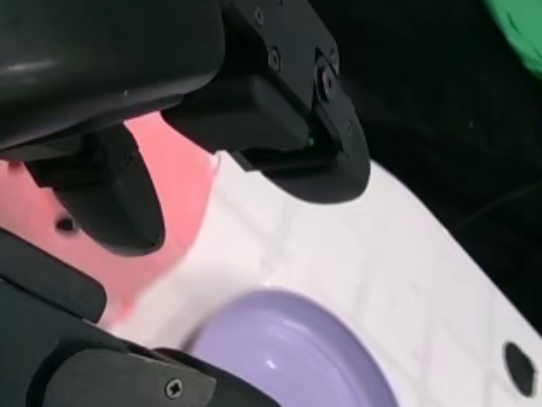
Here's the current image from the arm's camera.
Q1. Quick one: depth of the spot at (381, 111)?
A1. About 985 mm

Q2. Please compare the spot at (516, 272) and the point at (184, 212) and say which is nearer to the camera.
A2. The point at (184, 212)

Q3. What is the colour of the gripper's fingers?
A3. The gripper's fingers are black.

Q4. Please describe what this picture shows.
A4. The picture shows black robotic gripper parts above a white surface that holds a rounded purple dish and a pink item, with a dark area and a patch of green beyond.

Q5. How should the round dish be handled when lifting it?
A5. Grip it gently by the rim.

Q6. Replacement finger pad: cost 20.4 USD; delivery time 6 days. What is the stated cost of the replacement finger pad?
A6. The replacement finger pad costs 20.4 USD.

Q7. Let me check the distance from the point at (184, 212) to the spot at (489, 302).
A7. About 503 mm

